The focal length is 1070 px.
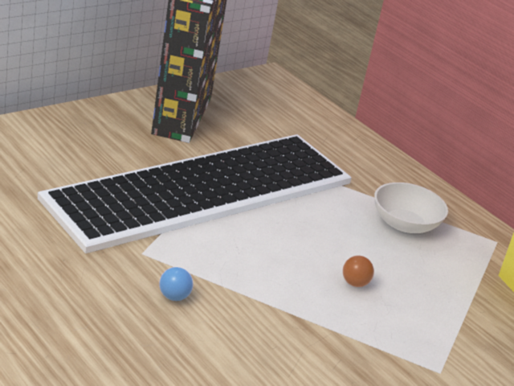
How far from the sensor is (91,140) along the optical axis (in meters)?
1.547

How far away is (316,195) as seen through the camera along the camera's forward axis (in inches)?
59.83

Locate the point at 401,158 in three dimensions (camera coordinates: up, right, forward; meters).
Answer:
(0.054, 0.223, 1.656)

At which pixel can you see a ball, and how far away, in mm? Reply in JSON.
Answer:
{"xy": [176, 284], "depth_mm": 1244}

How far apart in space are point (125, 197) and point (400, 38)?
2.536 feet

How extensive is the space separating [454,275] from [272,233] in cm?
24.6

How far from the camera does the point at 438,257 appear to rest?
4.718 ft

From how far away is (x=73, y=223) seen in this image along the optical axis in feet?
4.407

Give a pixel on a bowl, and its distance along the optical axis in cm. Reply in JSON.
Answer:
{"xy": [409, 207], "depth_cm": 152.2}

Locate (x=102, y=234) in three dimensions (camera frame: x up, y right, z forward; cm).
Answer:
(-5.1, -19.2, 133.1)

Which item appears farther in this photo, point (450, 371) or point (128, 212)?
point (128, 212)

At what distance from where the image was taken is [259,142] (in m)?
1.623

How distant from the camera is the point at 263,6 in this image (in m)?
1.834

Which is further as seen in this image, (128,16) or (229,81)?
(229,81)

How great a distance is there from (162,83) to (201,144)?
4.40 inches

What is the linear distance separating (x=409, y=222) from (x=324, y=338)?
25.6 centimetres

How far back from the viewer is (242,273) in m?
1.335

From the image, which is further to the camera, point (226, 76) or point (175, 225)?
point (226, 76)

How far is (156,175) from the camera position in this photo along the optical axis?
4.813 ft
